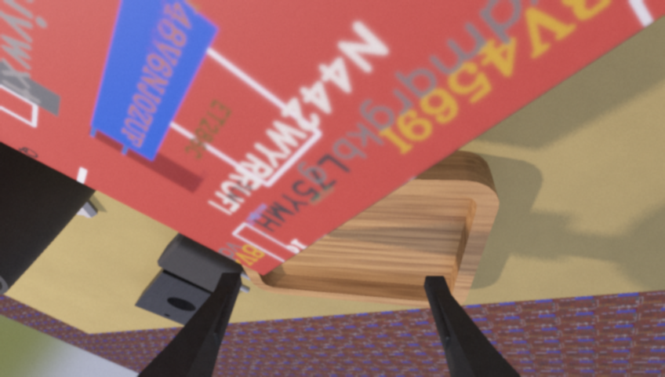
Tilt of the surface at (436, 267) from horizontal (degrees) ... 0 degrees
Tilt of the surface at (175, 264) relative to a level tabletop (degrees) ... 0 degrees
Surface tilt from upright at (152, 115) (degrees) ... 90 degrees
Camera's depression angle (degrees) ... 44 degrees
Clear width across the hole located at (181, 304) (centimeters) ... 2.4 cm
